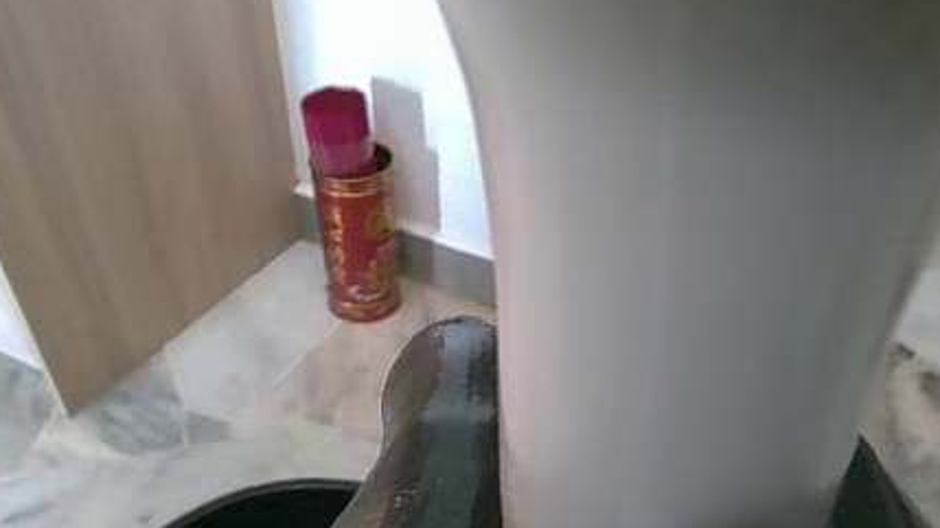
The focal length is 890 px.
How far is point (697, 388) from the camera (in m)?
0.060
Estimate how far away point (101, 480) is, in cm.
98.9
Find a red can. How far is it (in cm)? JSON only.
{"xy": [356, 204], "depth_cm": 109.1}
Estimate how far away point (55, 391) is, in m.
1.021
